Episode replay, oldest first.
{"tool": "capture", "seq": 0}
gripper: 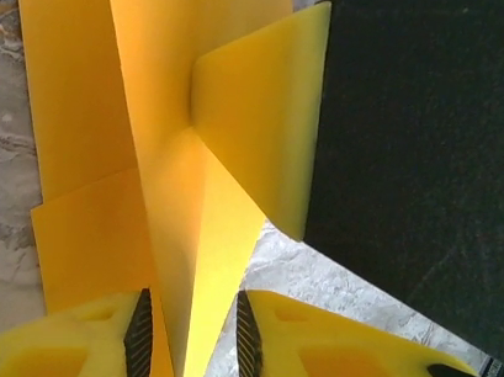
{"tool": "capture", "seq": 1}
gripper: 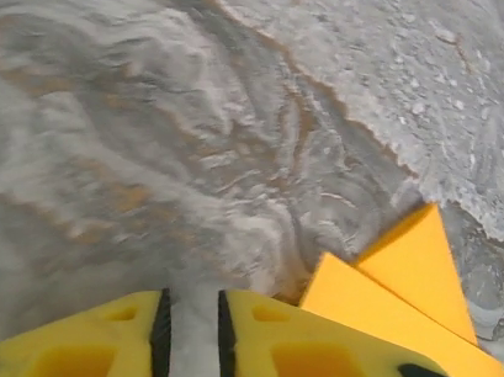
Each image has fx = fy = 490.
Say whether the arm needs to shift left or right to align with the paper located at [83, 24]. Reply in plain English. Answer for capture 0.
Looks like left.
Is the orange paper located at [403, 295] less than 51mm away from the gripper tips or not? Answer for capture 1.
No
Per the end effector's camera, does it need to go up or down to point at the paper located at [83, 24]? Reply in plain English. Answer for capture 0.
In the picture, up.
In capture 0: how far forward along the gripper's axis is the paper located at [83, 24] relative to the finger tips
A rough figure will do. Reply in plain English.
Approximately 32mm.
